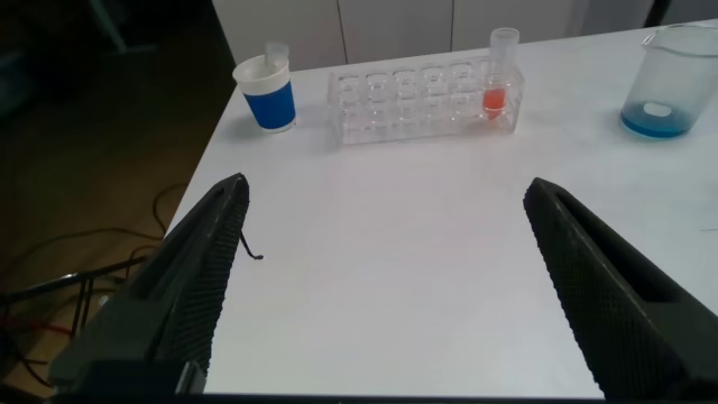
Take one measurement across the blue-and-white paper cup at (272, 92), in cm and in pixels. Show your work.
Real size ≈ 11.0 cm
Opposite edges: (254, 57), (291, 126)
Apparent size = √((291 − 254)² + (126 − 57)²) = 78 px
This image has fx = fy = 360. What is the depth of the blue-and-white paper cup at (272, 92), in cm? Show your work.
Depth = focal length × real size / apparent size = 360 × 11.0 / 78 = 50.8 cm
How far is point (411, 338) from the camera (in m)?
0.310
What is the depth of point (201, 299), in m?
0.083
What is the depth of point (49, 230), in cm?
166.4
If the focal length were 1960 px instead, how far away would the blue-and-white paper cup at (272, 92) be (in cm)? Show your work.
Depth = focal length × real size / apparent size = 1960 × 11.0 / 78 = 276.4 cm
